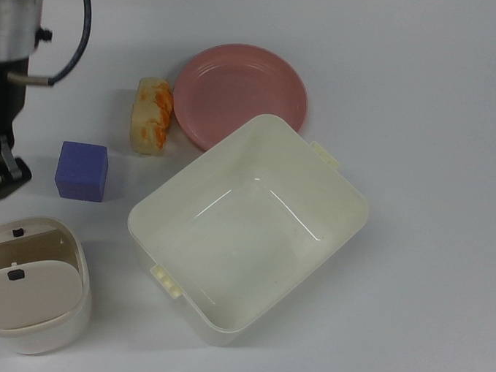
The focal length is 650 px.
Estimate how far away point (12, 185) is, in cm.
53.3
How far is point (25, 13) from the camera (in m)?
0.47
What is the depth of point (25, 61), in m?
0.52
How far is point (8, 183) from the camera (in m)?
0.52
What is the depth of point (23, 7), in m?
0.47
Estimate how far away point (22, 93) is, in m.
0.52
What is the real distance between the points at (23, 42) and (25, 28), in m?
0.01
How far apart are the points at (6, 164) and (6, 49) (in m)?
0.10
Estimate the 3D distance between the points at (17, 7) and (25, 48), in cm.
3.5
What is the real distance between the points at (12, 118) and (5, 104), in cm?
1.7
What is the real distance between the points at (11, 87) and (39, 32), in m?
0.05
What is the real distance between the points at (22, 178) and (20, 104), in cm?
6.1
